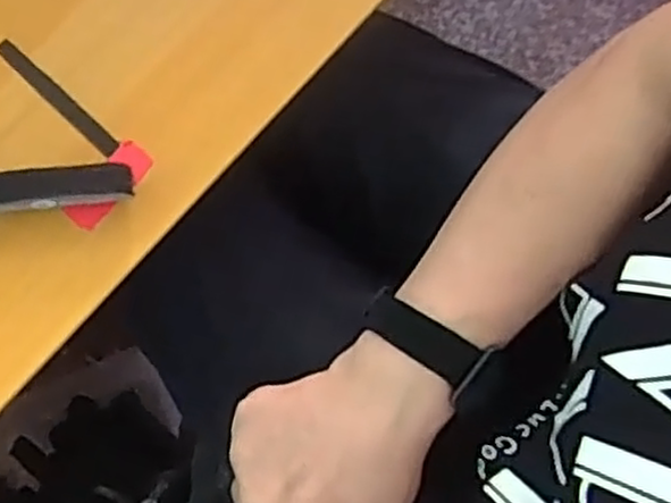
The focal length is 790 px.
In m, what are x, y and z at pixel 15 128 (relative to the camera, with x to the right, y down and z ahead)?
(-0.159, -0.061, 0.372)

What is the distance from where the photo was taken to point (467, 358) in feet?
1.32

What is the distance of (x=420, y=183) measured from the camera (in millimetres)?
499

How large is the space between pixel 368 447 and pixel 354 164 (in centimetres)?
16.9

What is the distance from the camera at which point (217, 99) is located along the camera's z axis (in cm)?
41.1

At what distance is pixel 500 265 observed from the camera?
40.6 centimetres

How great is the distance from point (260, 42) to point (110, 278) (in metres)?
0.15

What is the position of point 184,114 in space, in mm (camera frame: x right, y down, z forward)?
(-77, -71, 402)

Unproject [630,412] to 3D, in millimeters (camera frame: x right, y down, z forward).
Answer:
(98, 55, 326)

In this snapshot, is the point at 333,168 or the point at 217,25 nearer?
the point at 217,25

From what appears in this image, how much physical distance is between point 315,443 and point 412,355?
0.207 feet

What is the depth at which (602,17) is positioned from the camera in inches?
44.90

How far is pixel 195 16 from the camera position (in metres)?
0.42

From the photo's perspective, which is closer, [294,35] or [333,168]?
[294,35]

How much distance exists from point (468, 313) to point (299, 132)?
147 millimetres

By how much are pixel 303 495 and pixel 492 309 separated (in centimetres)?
12.4

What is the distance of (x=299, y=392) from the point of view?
426 mm

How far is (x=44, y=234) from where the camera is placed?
1.237 ft

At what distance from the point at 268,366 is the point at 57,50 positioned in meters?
0.23

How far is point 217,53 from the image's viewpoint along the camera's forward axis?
1.364 feet
